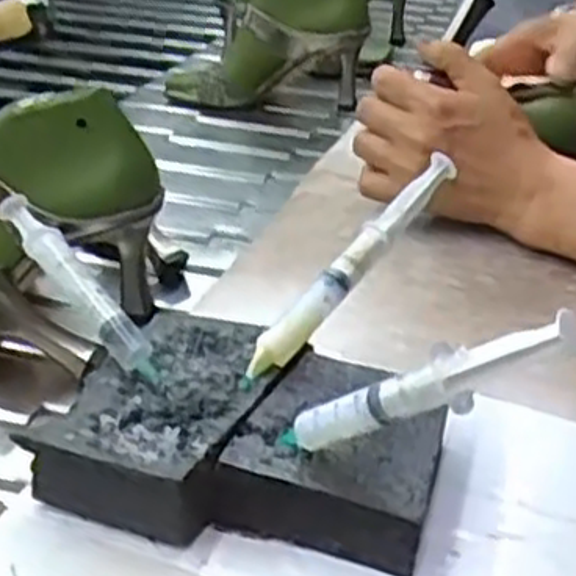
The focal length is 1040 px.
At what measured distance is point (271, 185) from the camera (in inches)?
36.41

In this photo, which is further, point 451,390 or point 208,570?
point 208,570

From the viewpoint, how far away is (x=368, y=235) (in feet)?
1.653

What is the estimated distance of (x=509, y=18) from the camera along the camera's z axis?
1.939m

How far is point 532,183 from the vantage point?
670mm

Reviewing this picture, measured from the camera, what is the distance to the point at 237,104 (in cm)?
109.4

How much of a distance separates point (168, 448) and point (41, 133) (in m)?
0.288

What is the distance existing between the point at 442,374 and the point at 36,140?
37.4 cm

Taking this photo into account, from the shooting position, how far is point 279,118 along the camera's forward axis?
1077 mm

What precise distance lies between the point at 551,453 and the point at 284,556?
0.150m

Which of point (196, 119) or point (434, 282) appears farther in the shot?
point (196, 119)

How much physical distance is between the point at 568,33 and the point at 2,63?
74.4 centimetres

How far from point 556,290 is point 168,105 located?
58.3 cm

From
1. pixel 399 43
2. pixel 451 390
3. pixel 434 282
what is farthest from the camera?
pixel 399 43

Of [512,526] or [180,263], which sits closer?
[512,526]

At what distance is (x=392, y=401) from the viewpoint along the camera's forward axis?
0.398m

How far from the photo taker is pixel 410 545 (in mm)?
413

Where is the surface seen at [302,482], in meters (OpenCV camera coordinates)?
(0.006, 0.078, 0.422)

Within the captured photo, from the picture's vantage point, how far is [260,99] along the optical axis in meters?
1.121

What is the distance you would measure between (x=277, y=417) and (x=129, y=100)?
75.0cm

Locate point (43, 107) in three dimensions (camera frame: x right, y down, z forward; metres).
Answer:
(-0.152, -0.113, 0.659)

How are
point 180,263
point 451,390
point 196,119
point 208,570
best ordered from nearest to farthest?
point 451,390 → point 208,570 → point 180,263 → point 196,119

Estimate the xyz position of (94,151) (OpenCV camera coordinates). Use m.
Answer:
(-0.119, -0.085, 0.652)
